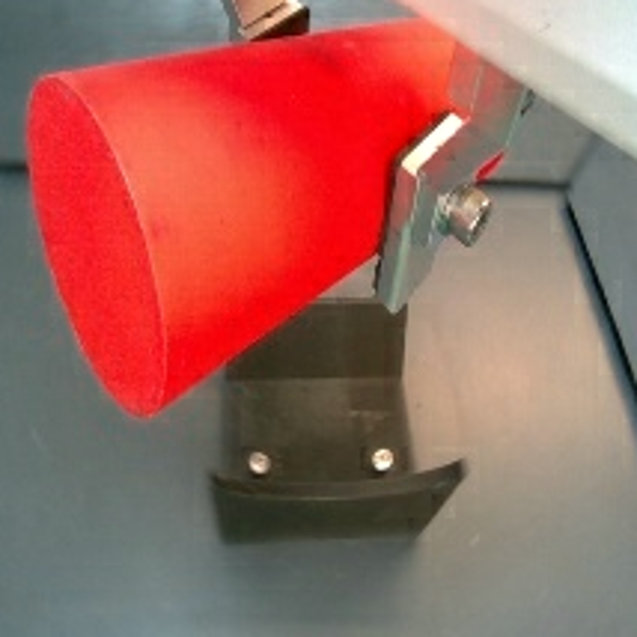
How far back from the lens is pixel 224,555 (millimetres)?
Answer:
267 mm
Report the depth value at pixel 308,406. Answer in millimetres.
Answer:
303 mm
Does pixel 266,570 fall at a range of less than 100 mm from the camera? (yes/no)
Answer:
no
